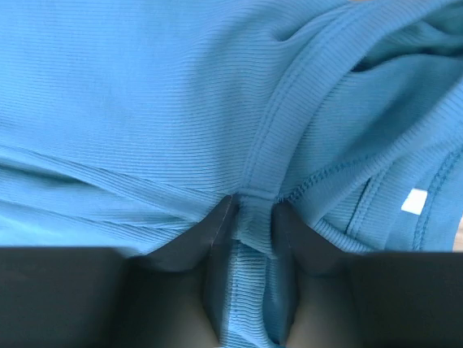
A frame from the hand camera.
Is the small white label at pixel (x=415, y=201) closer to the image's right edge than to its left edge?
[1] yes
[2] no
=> [1]
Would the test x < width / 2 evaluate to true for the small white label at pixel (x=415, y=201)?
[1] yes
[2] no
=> [2]
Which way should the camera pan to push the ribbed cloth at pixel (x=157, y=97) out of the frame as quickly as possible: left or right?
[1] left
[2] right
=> [2]
